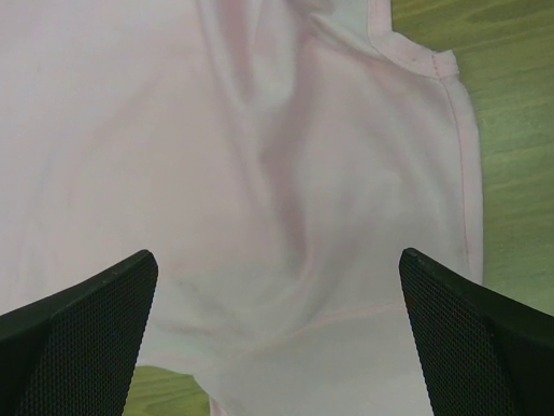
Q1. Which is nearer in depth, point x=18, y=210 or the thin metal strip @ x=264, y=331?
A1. no thin metal strip visible

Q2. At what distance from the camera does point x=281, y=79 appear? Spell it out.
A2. two hundred sixty-two millimetres

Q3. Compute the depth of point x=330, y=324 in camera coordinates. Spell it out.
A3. two hundred sixty-two millimetres

